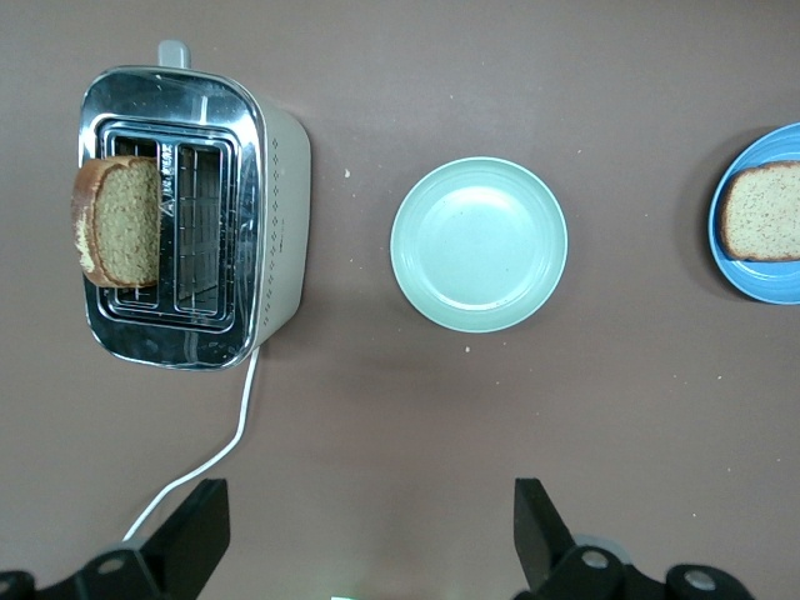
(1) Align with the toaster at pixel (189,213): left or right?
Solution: I'd say left.
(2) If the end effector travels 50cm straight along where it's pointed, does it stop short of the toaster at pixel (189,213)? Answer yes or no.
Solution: no
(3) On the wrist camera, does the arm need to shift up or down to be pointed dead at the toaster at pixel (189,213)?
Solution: Up, in its own frame.
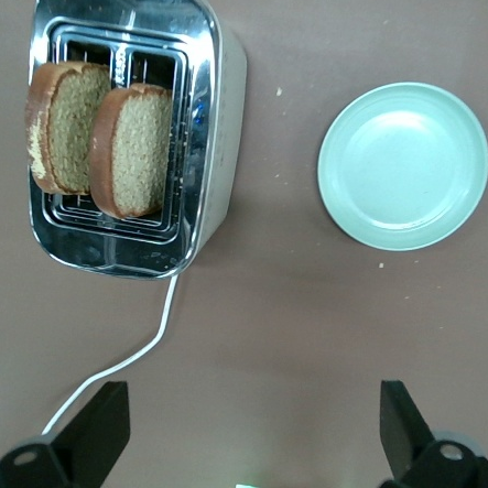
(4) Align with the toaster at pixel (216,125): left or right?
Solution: I'd say left.
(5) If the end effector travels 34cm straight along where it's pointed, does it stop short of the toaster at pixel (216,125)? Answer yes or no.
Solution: no
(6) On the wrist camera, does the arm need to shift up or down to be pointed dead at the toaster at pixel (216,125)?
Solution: Up, in its own frame.
